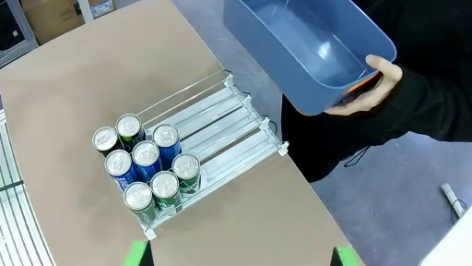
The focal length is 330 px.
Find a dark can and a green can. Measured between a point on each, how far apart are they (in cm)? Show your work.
Dark can: pixel (146, 152), depth ≈ 60.5 cm
Green can: pixel (186, 164), depth ≈ 60.8 cm
Difference in the image plane ≈ 8.0 cm
Depth difference = 60.8 - 60.5 = 0.3 cm
Distance = √(difference in the image plane² + depth difference²) = √(8.0² + 0.3²) = 8.0 cm
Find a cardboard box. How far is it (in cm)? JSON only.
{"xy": [49, 0], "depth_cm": 159.2}
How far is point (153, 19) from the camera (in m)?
0.916
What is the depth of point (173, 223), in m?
0.701
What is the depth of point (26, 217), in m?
0.787
